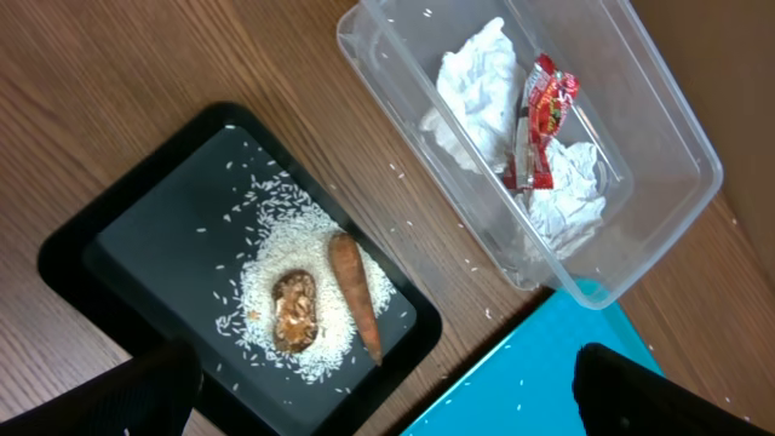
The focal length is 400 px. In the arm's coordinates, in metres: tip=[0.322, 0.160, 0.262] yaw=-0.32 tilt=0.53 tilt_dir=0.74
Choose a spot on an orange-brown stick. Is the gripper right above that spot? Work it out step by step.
Orange-brown stick: at (345, 260)
Spot straight below the gripper: (305, 258)
Offset right in the picture ≈ 0.032 m
Offset up in the picture ≈ 0.000 m
Picture right, in the arm's axes = (cos(yaw), sin(yaw)) = (cos(-0.32), sin(-0.32)) = (0.949, -0.315)
Picture up, in the arm's axes = (-sin(yaw), cos(yaw)) = (0.315, 0.949)
Move = offset right * picture right + offset up * picture up = 0.032 * (0.949, -0.315) + 0.000 * (0.315, 0.949) = (0.030, -0.010) m
Target = tip + move = (0.322, 0.160) + (0.030, -0.010) = (0.352, 0.150) m
Length of the move = sqrt(0.030^2 + (-0.010)^2) = 0.032 m
Lined up (within 0.02 m)? 0.032 >= 0.02, so no
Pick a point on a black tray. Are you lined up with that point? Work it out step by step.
Black tray: at (127, 260)
Spot straight below the gripper: (305, 258)
Offset right in the picture ≈ -0.139 m
Offset up in the picture ≈ -0.001 m
Picture right, in the arm's axes = (cos(yaw), sin(yaw)) = (cos(-0.32), sin(-0.32)) = (0.949, -0.315)
Picture up, in the arm's axes = (-sin(yaw), cos(yaw)) = (0.315, 0.949)
Move = offset right * picture right + offset up * picture up = -0.139 * (0.949, -0.315) + (-0.001) * (0.315, 0.949) = (-0.132, 0.043) m
Target = tip + move = (0.322, 0.160) + (-0.132, 0.043) = (0.190, 0.203) m
Length of the move = sqrt((-0.132)^2 + 0.043^2) = 0.139 m
Lined up (within 0.02 m)? 0.139 >= 0.02, so no
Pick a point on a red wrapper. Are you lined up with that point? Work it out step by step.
Red wrapper: at (550, 92)
Spot straight below the gripper: (305, 258)
Offset right in the picture ≈ 0.229 m
Offset up in the picture ≈ 0.159 m
Picture right, in the arm's axes = (cos(yaw), sin(yaw)) = (cos(-0.32), sin(-0.32)) = (0.949, -0.315)
Picture up, in the arm's axes = (-sin(yaw), cos(yaw)) = (0.315, 0.949)
Move = offset right * picture right + offset up * picture up = 0.229 * (0.949, -0.315) + 0.159 * (0.315, 0.949) = (0.267, 0.079) m
Target = tip + move = (0.322, 0.160) + (0.267, 0.079) = (0.589, 0.239) m
Length of the move = sqrt(0.267^2 + 0.079^2) = 0.278 m
Lined up (within 0.02 m)? 0.278 >= 0.02, so no
